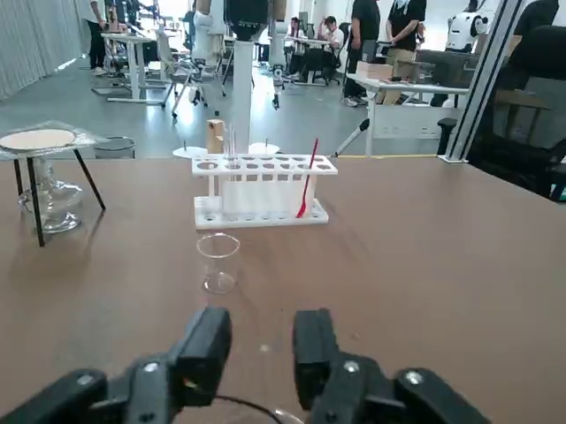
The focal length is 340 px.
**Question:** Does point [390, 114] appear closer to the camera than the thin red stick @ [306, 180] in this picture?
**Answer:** No

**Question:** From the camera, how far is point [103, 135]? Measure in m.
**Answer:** 3.116 metres

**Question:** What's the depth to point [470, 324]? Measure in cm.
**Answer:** 40.8 centimetres

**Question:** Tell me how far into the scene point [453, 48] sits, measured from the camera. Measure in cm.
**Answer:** 387.3 centimetres

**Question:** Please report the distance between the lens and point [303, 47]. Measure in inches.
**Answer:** 262.9 inches

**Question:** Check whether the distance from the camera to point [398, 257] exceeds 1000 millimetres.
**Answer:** No

